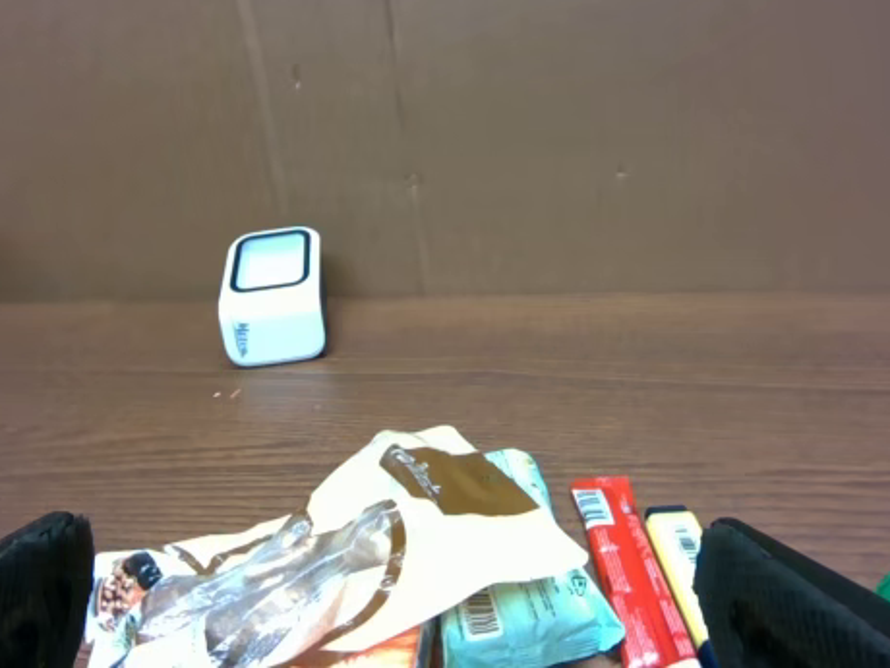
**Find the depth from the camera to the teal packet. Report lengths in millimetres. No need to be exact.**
approximately 266 mm

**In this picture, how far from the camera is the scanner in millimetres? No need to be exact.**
approximately 547 mm

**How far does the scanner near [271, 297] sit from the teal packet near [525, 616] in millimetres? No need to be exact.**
approximately 356 mm

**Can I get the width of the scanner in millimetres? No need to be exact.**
approximately 89 mm

